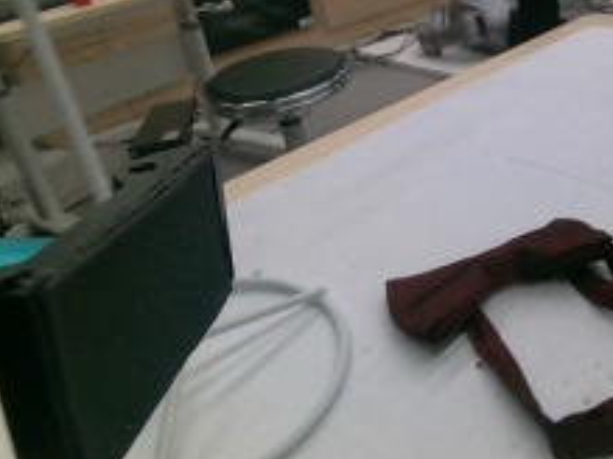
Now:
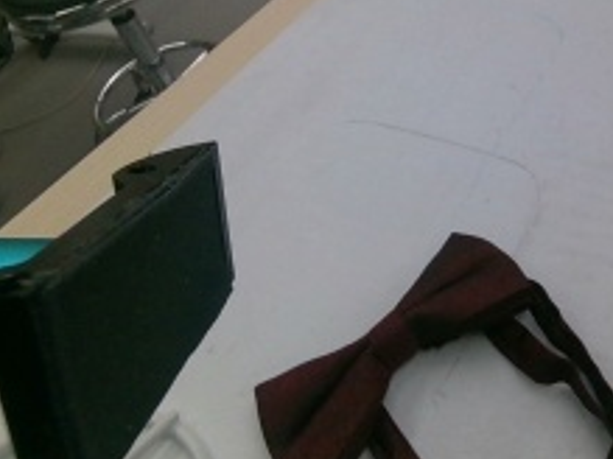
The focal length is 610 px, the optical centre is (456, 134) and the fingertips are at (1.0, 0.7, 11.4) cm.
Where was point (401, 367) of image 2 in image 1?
[500, 289]
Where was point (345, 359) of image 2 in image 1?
[460, 267]
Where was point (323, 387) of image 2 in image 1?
[440, 282]
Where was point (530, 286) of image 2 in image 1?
[609, 241]
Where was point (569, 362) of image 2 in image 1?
out of view
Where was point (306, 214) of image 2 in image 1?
[441, 199]
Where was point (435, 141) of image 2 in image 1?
[550, 170]
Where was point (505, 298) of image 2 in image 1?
[588, 244]
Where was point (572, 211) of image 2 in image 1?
out of view
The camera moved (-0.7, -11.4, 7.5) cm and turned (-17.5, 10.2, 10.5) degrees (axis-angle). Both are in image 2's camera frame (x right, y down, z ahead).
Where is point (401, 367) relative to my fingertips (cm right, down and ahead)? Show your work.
In image 1: (500, 289)
Lens distortion: small
Corrected for the turn = (500, 289) rotated by (17.5, -10.2, -10.5) degrees = (401, 100)
Parallax in y = 100 - 367 = -267 px
Pixels from centre = 100 - 134 = -34 px
Depth = (focal length · move down - pixels from centre · move ahead) / parallax = (610 · (-11.4) - (-34) · 7.5) / (-267) = (-6954 - (-255)) / (-267) = -6699 / (-267) = 25.1 cm
Right of the camera = (x - centre x) · depth / focal length = (401 - 456) · 25.1 / 610 = -2.3 cm
Down from the camera = (y - centre y) · depth / focal length = (367 - 134) · 25.1 / 610 = 9.6 cm
From the fingertips = (right, down, depth) - fingertips = (-2.3, 9.6, 25.1) - (1.0, 0.7, 11.4) = (-3.3, 8.9, 13.7) cm
Between the fingers? no
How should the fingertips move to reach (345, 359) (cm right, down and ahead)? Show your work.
In image 1: (460, 267)
Lens distortion: small
Corrected for the turn = (460, 267) rotated by (17.5, -10.2, -10.5) degrees = (358, 87)
Parallax in y = 87 - 359 = -272 px
Pixels from centre = 87 - 134 = -47 px
Depth = (focal length · move down - pixels from centre · move ahead) / parallax = (610 · (-11.4) - (-47) · 7.5) / (-272) = (-6954 - (-352.5)) / (-272) = -6601.5 / (-272) = 24.3 cm
Right of the camera = (x - centre x) · depth / focal length = (345 - 456) · 24.3 / 610 = -4.4 cm
Down from the camera = (y - centre y) · depth / focal length = (359 - 134) · 24.3 / 610 = 9.0 cm
From the fingertips = (right, down, depth) - fingertips = (-4.4, 9.0, 24.3) - (1.0, 0.7, 11.4) = (-5.4, 8.3, 12.9) cm
Between the fingers? no
